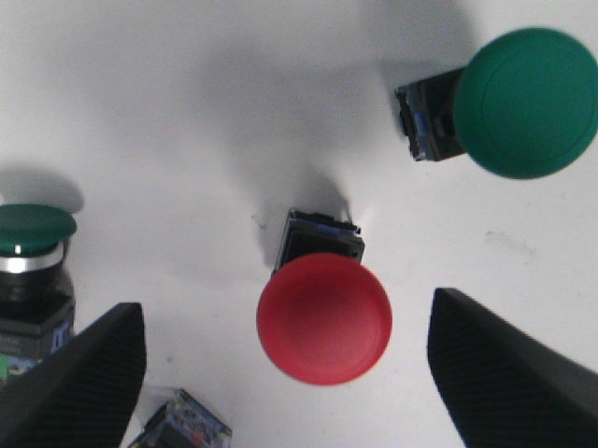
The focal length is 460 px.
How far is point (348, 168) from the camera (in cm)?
20.5
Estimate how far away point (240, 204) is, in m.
0.209
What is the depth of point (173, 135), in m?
0.203
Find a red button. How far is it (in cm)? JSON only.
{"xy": [324, 315], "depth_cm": 13.4}
